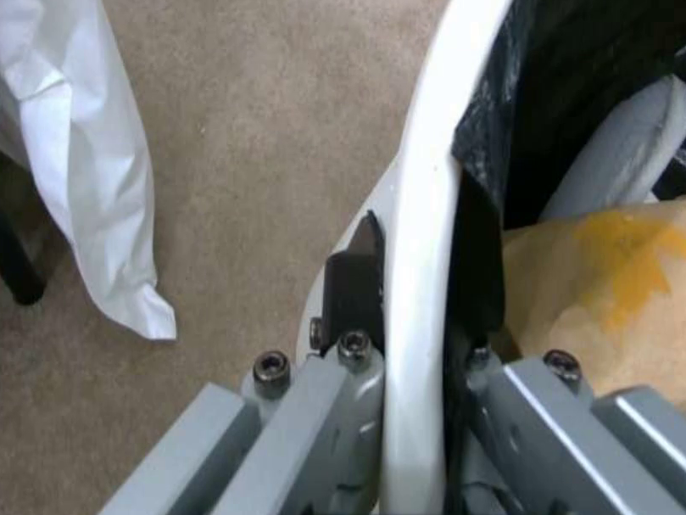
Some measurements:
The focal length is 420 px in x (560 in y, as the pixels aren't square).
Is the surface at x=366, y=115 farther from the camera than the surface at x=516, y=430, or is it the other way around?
surface at x=366, y=115
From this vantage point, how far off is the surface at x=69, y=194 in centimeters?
31.7
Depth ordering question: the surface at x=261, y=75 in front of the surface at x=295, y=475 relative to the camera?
No.
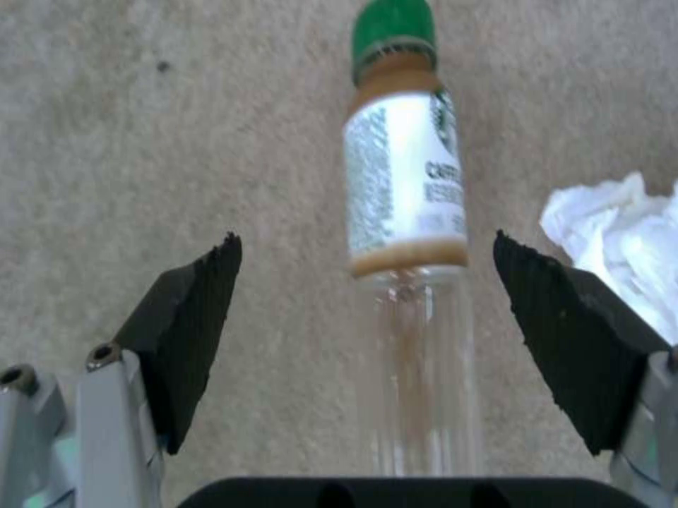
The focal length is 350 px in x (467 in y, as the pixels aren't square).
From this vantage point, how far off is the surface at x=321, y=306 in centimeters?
17.9
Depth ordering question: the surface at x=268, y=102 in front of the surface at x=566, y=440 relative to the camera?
No.
